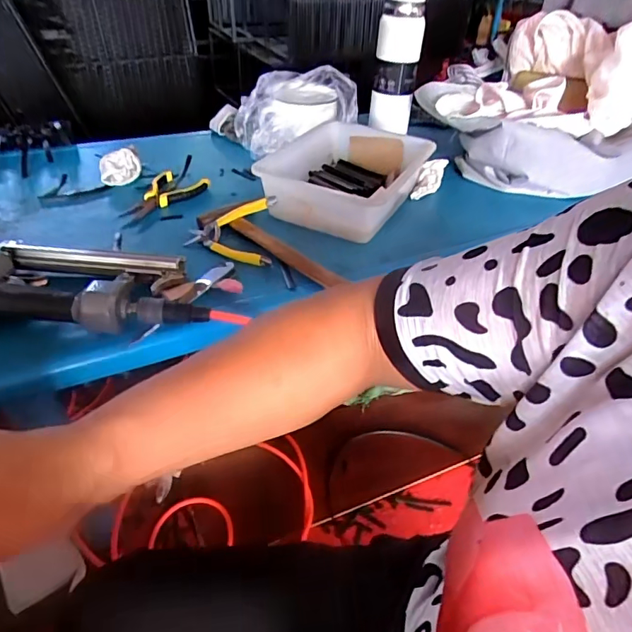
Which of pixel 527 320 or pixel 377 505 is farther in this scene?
pixel 377 505

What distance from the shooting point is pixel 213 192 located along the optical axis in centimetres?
75.9

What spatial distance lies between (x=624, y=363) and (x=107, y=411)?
0.770 feet

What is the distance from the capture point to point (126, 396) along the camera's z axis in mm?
244

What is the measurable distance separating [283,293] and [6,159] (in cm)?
61.2

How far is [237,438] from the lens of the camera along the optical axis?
278 mm

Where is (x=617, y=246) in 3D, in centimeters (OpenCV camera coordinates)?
(13.1, -3.0, 20.8)

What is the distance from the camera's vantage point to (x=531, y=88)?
0.827 m

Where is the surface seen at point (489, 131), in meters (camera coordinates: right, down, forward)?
(0.291, -0.310, 0.801)

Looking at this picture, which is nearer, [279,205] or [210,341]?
[210,341]

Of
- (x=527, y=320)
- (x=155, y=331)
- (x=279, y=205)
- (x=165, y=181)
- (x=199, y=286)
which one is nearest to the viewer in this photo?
(x=527, y=320)

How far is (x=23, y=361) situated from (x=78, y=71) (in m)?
1.686

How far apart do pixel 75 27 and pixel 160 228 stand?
1.345 m

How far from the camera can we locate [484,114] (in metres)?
0.817

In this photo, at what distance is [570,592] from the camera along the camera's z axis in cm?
19.1

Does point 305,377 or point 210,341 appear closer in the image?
point 305,377

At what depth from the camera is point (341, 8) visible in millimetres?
1652

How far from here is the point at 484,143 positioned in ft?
2.634

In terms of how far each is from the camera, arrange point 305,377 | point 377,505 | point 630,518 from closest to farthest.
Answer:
point 630,518 < point 305,377 < point 377,505

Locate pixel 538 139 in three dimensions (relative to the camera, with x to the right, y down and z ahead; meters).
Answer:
(0.359, -0.285, 0.770)

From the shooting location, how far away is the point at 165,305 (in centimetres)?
49.8

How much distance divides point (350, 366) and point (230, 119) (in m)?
0.773

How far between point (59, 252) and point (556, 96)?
31.61 inches
